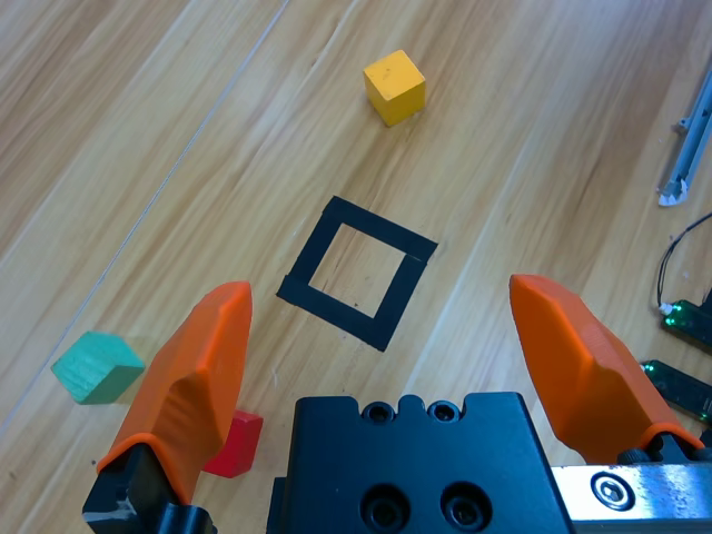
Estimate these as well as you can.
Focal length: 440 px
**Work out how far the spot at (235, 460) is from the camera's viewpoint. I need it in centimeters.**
Relative to the camera, the spot at (235, 460) sits at a depth of 30.0 centimeters.

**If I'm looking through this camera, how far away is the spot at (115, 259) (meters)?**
From the lens, the spot at (115, 259) is about 0.399 meters away.

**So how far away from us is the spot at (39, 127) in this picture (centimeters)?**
Along the camera's viewing axis, the spot at (39, 127) is 44.9 centimeters out.

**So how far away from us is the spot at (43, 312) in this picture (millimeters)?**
In camera coordinates, the spot at (43, 312) has a depth of 393 millimeters.

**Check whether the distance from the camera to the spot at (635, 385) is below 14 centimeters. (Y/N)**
Y.

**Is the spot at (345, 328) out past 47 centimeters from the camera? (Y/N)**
N.

